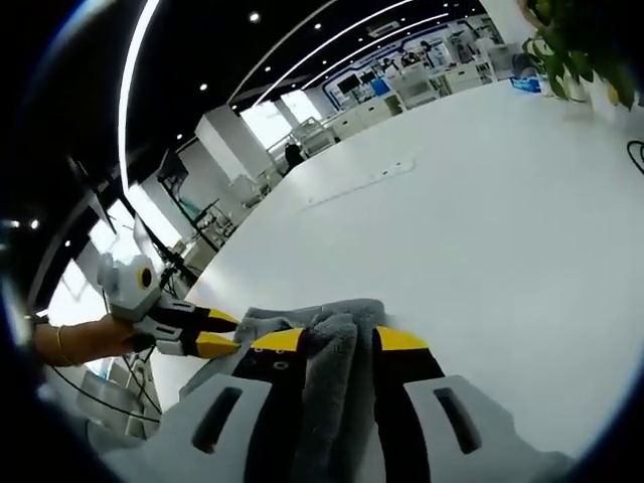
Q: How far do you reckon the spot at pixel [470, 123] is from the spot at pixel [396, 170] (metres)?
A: approx 0.224 m
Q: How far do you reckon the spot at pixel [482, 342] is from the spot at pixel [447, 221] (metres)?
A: approx 0.139 m
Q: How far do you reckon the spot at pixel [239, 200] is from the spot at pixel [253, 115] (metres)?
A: approx 3.181 m
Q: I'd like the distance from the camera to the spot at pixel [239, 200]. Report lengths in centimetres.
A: Estimated at 340.1 cm.
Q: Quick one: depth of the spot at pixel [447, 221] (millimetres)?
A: Looks like 210 mm.
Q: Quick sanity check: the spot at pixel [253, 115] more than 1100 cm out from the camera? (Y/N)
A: N
